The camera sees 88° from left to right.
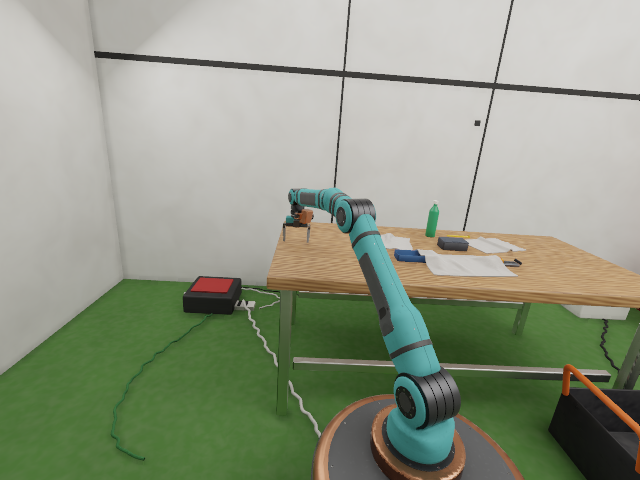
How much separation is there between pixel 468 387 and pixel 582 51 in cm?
244.7

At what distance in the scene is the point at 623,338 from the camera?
8.021ft

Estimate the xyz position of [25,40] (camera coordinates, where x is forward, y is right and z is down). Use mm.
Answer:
(1733, -1546, -1047)

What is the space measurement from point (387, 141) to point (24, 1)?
224.8cm

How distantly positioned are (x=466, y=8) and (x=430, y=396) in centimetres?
252.8

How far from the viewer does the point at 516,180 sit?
2.62 meters

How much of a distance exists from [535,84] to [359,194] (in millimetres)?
1489

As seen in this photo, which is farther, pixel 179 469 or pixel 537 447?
pixel 537 447

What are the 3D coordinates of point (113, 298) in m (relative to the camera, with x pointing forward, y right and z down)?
(2.492, -1.559, 0.442)

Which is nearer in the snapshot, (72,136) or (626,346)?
(72,136)

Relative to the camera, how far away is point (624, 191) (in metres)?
2.67

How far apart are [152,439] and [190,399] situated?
0.790ft

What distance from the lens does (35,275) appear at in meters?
1.89

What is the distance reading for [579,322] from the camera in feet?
8.62

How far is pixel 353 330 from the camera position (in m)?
2.30

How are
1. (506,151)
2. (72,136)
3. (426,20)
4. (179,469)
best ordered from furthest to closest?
(506,151), (426,20), (72,136), (179,469)

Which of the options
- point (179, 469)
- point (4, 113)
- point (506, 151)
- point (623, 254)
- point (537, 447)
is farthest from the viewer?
point (623, 254)

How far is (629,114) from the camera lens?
2484 millimetres

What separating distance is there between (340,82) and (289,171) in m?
0.74

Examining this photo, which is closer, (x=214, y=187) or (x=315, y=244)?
(x=315, y=244)

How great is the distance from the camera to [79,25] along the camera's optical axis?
83.41 inches

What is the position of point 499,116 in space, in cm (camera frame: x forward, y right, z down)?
(246.7, 134.1, -92.3)

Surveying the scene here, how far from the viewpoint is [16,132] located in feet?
5.61
